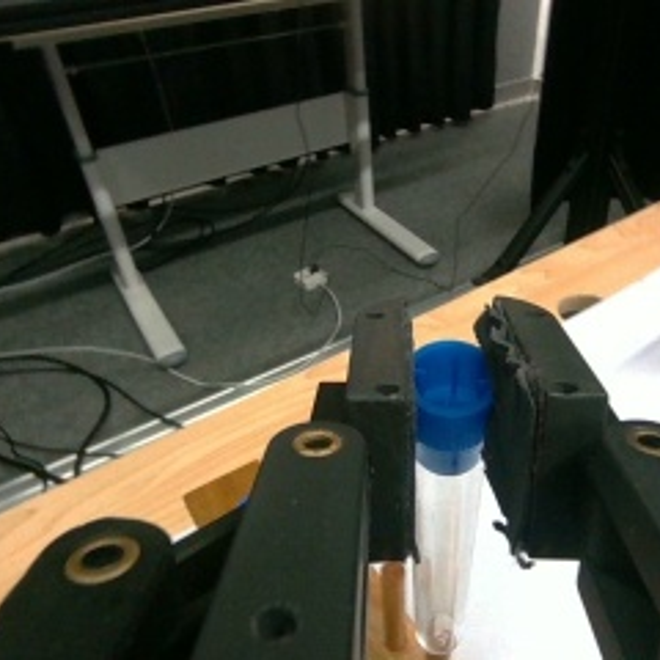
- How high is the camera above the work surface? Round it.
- 0.28 m.
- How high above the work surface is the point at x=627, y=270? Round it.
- 0.00 m.
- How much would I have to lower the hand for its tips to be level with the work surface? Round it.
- 0.21 m.
